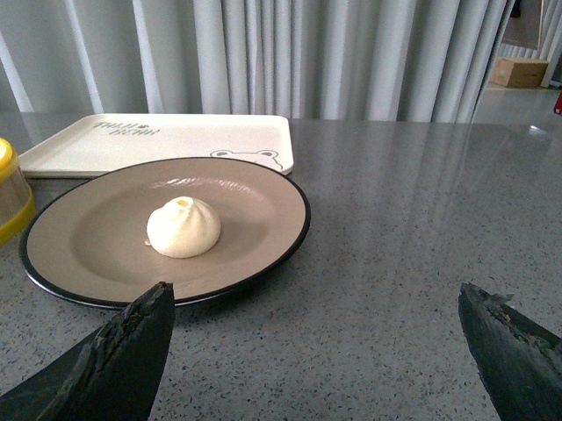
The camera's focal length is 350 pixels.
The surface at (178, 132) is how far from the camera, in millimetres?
Approximately 634 mm.
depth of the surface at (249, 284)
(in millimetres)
I'd say 222 mm.
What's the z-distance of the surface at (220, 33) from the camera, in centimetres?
63.5 cm.
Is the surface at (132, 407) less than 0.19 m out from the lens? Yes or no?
yes
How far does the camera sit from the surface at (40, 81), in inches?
Approximately 28.3 in.
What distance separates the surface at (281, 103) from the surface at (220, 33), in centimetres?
Best guess: 17.1 cm.
